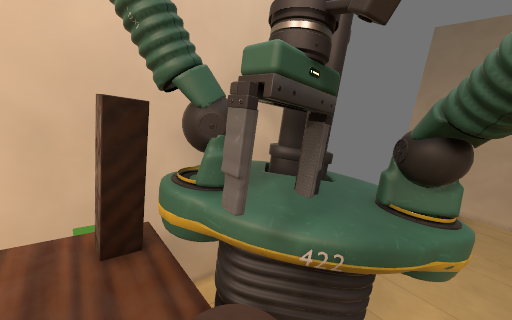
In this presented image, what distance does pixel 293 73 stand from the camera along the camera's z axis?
19.4cm

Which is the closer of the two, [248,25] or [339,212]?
[339,212]

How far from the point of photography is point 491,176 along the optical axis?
10.762 feet

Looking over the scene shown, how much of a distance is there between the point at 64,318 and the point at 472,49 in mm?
5125

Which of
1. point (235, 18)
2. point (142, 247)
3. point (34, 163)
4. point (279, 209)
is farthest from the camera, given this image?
point (235, 18)

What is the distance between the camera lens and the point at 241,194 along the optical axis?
199 mm

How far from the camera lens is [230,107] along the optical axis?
195 millimetres

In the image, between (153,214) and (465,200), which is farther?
(465,200)

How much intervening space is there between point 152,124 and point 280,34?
964 mm

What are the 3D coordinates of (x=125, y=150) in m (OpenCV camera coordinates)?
(-0.224, -0.016, 0.379)

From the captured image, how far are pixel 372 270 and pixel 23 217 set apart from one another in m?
1.127

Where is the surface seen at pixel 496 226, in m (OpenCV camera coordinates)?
(3.549, 0.981, 3.253)

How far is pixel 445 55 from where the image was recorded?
11.939 feet

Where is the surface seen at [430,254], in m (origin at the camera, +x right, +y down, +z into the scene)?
(0.245, 0.133, 0.310)

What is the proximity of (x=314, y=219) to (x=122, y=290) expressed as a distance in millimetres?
312

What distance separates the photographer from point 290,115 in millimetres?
559

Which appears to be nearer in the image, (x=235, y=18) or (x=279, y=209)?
(x=279, y=209)

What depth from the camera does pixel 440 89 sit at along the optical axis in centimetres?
369.4

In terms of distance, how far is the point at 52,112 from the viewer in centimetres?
79.2

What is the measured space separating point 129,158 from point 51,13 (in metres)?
0.757

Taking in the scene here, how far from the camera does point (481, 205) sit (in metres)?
3.363

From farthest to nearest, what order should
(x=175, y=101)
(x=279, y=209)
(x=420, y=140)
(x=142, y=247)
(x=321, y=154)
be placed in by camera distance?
(x=175, y=101) > (x=142, y=247) > (x=420, y=140) > (x=279, y=209) > (x=321, y=154)

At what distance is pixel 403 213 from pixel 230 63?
1.119 m
